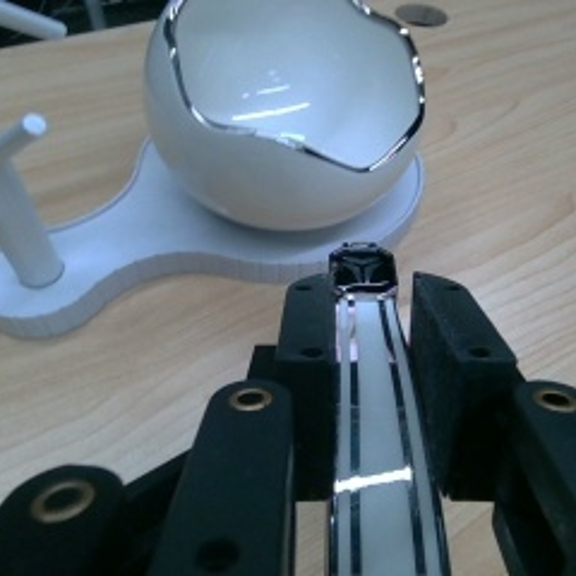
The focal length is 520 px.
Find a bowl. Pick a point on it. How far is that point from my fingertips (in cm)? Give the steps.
Where the fingertips would meet: at (369, 318), depth ≈ 11.2 cm
Bowl: at (284, 80), depth ≈ 28.8 cm
Ahead = object depth - fingertip depth = 28.8 - 11.2 = 17.6 cm
Right of the fingertips ≈ -3.0 cm
Down from the fingertips ≈ -12.2 cm
Total distance = sqrt(ahead^2 + right^2 + down^2) = sqrt(17.6^2 + (-3.0)^2 + (-12.2)^2) = 21.6 cm
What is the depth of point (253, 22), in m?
0.266
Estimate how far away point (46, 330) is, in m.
0.235
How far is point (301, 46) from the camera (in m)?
0.283
